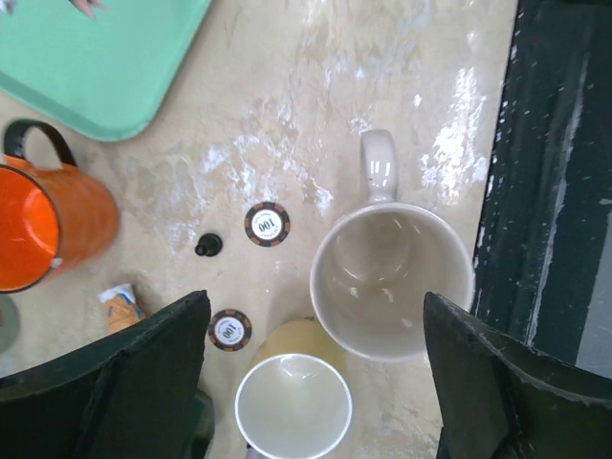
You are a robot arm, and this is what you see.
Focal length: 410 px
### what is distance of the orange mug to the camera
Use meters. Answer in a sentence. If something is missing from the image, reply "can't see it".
In this image, the depth of the orange mug is roughly 0.348 meters.

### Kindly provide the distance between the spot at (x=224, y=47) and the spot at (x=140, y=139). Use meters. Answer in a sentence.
The vector from the spot at (x=224, y=47) to the spot at (x=140, y=139) has a length of 0.107 meters.

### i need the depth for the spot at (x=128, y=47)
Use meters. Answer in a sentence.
Judging by eye, the spot at (x=128, y=47) is 0.352 meters from the camera.

